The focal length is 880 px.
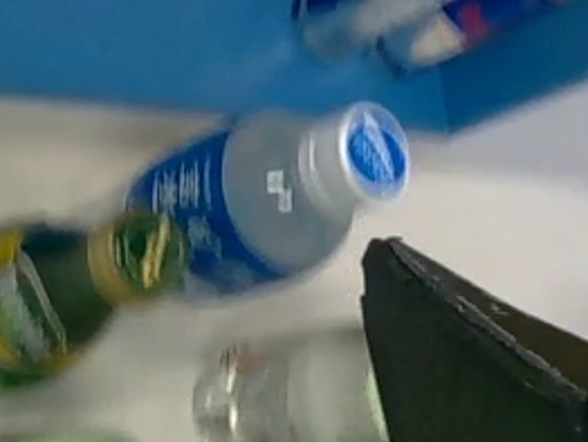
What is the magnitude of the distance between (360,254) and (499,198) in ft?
0.46

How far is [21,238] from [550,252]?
1.491 feet

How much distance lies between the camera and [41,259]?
0.28 m

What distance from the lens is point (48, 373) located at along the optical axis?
313mm

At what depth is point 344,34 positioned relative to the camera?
52.3 cm

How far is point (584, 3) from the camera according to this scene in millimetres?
523

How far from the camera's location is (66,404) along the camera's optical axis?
0.41 meters

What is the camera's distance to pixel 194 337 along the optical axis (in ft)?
1.52

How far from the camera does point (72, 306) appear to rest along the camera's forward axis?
27.3 centimetres

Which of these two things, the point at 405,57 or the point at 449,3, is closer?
the point at 449,3

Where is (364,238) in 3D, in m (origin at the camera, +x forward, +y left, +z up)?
(0.553, -0.041, -0.010)

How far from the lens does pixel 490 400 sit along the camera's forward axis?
10.1cm

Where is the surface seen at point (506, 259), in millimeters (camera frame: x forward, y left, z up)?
(626, -140, -24)

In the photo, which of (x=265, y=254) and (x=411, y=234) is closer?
(x=265, y=254)

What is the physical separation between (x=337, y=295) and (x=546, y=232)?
201 mm

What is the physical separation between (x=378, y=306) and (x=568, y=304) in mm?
540

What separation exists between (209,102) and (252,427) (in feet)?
0.60

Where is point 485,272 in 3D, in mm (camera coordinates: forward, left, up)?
(611, -123, -33)

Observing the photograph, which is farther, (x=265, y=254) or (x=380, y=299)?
(x=265, y=254)

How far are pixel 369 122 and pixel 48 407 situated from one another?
0.22m

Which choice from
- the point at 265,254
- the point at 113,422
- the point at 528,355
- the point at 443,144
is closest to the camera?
the point at 528,355

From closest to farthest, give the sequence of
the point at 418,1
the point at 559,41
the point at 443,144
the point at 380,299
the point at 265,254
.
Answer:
1. the point at 380,299
2. the point at 265,254
3. the point at 418,1
4. the point at 559,41
5. the point at 443,144

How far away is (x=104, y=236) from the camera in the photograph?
0.24 m
